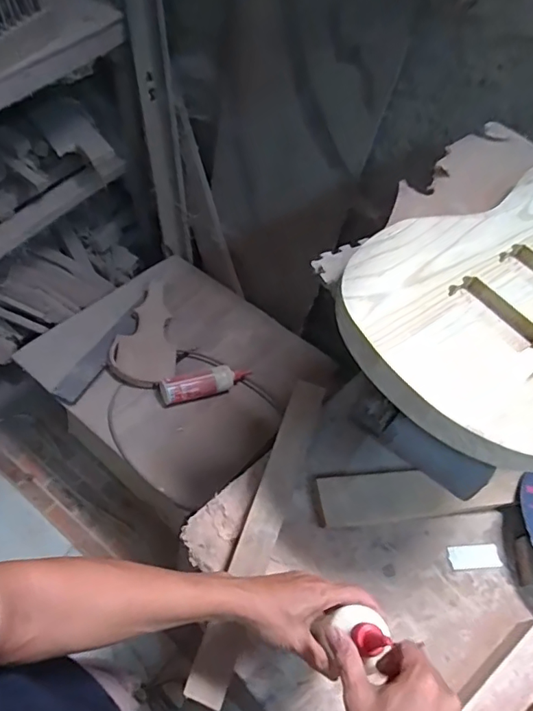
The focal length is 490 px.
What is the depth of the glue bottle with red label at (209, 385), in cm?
125.7
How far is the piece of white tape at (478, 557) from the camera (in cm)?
72.7
